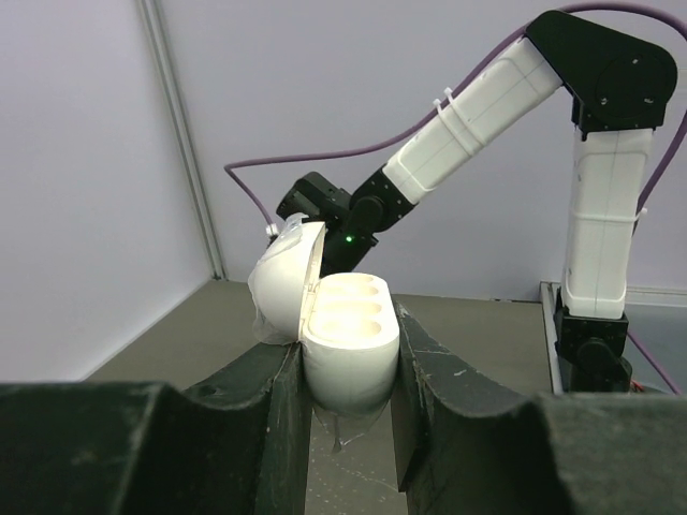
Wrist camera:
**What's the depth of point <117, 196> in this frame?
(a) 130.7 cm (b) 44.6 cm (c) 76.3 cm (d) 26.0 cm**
(c) 76.3 cm

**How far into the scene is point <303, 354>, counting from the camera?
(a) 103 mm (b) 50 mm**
(a) 103 mm

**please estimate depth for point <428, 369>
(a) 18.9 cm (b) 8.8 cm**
(b) 8.8 cm

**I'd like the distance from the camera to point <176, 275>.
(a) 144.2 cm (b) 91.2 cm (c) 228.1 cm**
(b) 91.2 cm

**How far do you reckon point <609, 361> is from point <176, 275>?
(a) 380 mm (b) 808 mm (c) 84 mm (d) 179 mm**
(b) 808 mm

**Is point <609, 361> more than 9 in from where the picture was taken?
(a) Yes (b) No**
(a) Yes

